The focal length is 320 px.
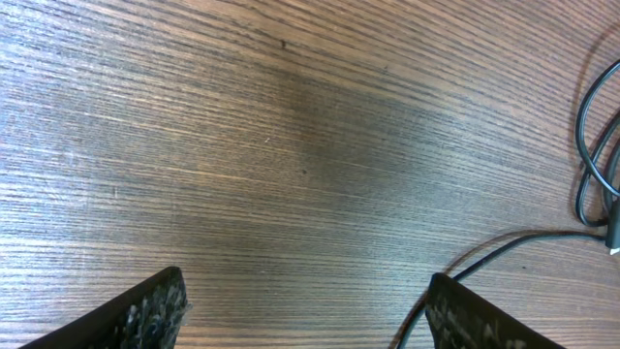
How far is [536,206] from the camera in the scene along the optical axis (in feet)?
0.630

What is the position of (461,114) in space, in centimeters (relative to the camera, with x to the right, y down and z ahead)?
(7.3, -2.9, 15.2)

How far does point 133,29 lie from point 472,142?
0.155 m

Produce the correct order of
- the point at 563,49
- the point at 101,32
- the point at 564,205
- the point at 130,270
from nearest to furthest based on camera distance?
the point at 101,32 → the point at 130,270 → the point at 563,49 → the point at 564,205

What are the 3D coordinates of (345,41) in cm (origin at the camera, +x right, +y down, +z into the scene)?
(1.3, -5.3, 12.4)

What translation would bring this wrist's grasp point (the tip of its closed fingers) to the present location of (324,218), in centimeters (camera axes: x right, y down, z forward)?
(0.7, -1.4, 5.2)

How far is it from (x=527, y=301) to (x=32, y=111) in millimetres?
294

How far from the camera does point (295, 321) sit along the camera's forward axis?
0.163m

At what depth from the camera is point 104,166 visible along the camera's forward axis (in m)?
0.112

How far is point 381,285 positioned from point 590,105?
0.517 feet

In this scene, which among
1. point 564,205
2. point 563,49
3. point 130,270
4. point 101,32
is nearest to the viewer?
point 101,32

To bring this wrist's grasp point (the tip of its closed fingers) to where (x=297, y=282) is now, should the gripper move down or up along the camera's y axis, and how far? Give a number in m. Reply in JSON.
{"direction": "down", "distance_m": 0.019}

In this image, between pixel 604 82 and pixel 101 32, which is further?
pixel 604 82

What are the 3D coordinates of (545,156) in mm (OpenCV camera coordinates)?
(136, -11, 180)

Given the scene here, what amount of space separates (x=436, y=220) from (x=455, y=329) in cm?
9.8

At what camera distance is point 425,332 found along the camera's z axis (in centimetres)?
19.9

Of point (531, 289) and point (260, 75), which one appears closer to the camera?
point (260, 75)

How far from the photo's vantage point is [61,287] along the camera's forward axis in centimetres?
12.1

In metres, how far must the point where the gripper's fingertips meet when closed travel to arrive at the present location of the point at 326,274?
0.066

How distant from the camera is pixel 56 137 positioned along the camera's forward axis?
0.104 meters

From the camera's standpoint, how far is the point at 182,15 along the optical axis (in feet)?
0.343

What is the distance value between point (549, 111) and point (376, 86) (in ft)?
0.356

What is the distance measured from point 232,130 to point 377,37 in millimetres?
69

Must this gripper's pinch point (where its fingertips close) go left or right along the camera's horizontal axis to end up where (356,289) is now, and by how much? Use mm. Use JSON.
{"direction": "right", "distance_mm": 26}

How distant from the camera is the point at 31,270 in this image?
11.5 cm

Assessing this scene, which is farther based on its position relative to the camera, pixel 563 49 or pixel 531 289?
pixel 531 289

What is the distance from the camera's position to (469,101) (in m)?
0.151
